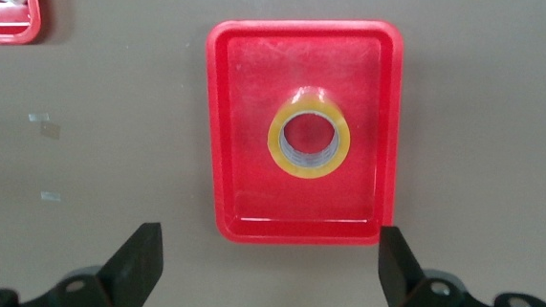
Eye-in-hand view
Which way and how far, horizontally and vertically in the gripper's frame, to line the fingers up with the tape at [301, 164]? It's 1.8cm right and 7.1cm down.
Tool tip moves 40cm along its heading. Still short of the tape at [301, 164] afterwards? No.
